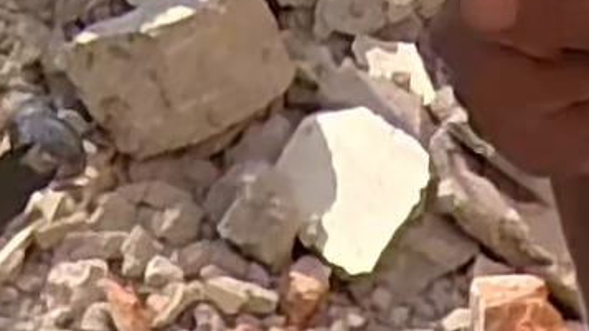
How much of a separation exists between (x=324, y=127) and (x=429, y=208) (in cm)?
11.7

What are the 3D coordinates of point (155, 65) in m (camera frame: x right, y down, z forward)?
(-0.121, -0.088, 1.010)

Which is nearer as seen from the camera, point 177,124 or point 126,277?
point 126,277

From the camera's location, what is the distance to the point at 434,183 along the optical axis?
1.01 metres

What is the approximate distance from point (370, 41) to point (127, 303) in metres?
0.41

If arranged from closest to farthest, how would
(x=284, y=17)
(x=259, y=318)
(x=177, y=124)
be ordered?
(x=259, y=318), (x=177, y=124), (x=284, y=17)

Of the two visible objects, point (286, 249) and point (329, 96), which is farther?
point (329, 96)

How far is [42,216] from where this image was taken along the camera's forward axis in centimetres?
98.5

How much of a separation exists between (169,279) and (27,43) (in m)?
0.32

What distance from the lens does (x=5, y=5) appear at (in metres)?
1.19

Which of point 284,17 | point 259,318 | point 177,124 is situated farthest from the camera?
point 284,17

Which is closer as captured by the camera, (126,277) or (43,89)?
(126,277)

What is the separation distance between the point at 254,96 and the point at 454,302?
0.27 m

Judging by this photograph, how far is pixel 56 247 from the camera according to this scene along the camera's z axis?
963 mm

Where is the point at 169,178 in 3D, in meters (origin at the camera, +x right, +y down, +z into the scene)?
(-0.113, 0.012, 1.043)

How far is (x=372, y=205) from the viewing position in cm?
98.9

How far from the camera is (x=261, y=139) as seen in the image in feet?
3.58

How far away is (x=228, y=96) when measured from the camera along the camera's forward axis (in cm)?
105.4

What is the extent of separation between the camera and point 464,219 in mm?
1007

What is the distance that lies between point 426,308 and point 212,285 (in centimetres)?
18.0

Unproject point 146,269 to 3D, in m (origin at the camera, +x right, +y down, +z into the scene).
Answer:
(-0.121, 0.085, 0.945)

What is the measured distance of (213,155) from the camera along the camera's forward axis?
1.07 m

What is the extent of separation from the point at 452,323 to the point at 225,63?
305 mm
